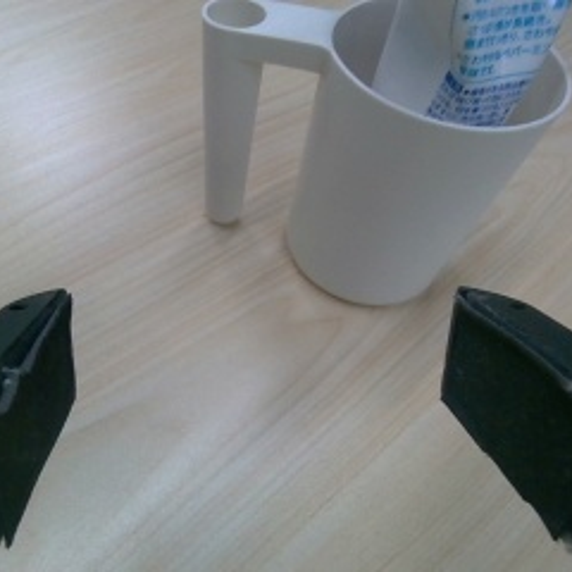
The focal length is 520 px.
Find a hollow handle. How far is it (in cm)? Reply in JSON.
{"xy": [256, 32], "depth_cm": 16.0}
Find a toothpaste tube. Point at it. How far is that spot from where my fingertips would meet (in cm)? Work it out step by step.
Where the fingertips would meet: at (254, 320), depth ≈ 11.4 cm
Toothpaste tube: at (482, 39), depth ≈ 12.9 cm
Forward = object depth - fingertip depth = 12.9 - 11.4 = 1.5 cm
Right of the fingertips ≈ 5.9 cm
Down from the fingertips ≈ -6.9 cm
Distance = √(forward² + right² + down²) = √(1.5² + 5.9² + (-6.9)²) = 9.2 cm
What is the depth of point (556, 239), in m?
0.253
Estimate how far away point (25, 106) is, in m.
0.290
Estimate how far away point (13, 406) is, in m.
0.072
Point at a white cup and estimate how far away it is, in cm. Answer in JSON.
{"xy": [403, 177], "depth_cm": 16.0}
